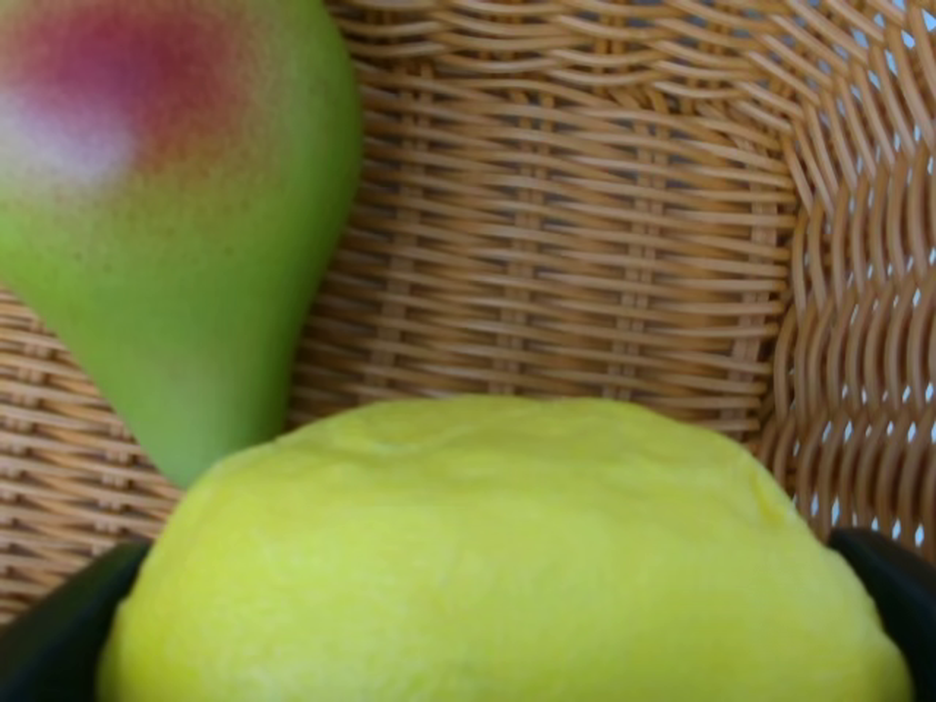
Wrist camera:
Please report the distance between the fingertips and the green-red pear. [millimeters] ~71 mm.
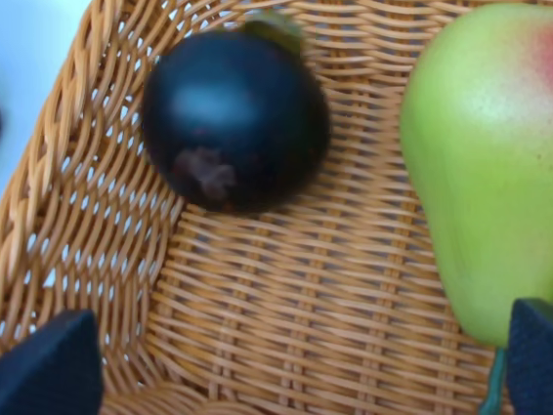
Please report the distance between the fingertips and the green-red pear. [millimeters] ~77 mm.
